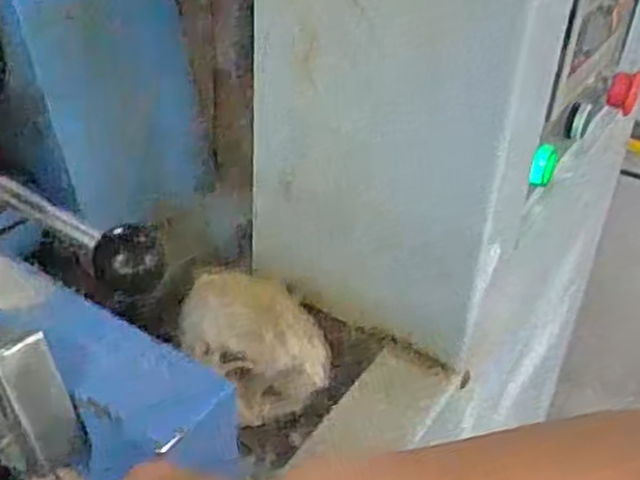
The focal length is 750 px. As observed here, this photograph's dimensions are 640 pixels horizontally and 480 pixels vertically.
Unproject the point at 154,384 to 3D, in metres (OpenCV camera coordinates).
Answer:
(-0.072, 0.063, 0.321)

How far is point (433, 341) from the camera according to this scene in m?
0.463

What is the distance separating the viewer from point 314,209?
47.2 cm

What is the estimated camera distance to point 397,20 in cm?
39.0

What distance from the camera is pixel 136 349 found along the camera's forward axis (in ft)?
1.099

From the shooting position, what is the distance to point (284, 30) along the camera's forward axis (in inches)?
16.78

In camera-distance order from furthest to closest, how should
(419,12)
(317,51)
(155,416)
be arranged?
(317,51) → (419,12) → (155,416)

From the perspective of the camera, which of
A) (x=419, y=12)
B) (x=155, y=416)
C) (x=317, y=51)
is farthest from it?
(x=317, y=51)

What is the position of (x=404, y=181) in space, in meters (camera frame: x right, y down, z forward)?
(0.048, -0.034, 0.430)

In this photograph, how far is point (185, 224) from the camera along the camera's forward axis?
0.526 m

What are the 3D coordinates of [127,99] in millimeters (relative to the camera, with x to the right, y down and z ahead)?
(-131, -96, 501)

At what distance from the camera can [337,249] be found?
475 millimetres

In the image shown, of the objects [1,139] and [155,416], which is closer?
[155,416]

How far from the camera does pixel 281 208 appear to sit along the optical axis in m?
0.487

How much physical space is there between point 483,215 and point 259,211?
156mm

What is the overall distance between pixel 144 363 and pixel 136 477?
3.13 inches

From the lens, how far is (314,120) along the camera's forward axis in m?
0.444

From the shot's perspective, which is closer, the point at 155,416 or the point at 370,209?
the point at 155,416

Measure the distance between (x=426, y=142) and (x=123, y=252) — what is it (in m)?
0.196

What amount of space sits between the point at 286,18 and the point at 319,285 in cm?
17.3

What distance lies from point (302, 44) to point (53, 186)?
179mm

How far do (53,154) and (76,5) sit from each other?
0.095m
